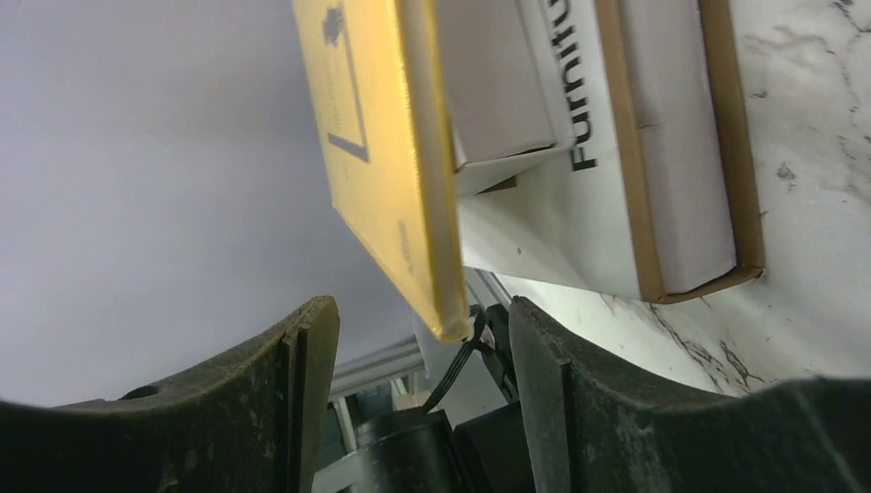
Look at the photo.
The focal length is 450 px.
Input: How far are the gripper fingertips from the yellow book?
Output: 0.085 m.
